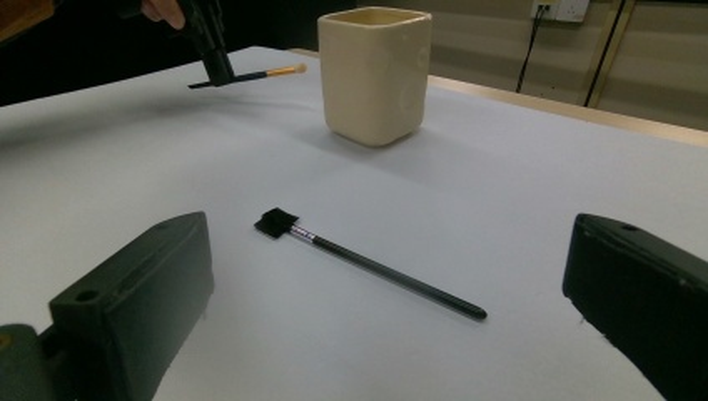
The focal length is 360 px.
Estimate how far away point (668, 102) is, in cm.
120.3
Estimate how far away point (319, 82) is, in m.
0.52
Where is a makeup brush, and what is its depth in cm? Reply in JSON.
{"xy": [298, 69], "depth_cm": 50.6}
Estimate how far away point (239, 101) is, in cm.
46.8
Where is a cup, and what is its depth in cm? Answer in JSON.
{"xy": [374, 37], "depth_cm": 28.7}
